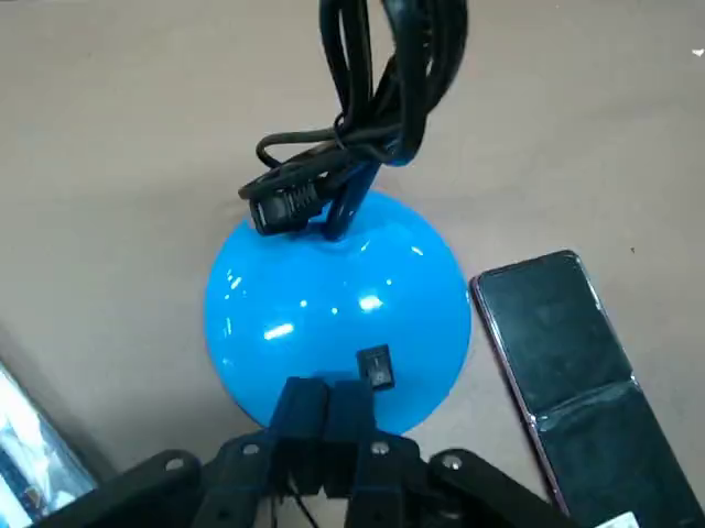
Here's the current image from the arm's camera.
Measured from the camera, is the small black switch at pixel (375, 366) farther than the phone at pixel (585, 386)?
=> Nope.
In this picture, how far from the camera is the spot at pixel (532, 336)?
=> About 23.8 cm.
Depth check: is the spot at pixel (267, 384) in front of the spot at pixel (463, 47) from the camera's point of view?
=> Nope.
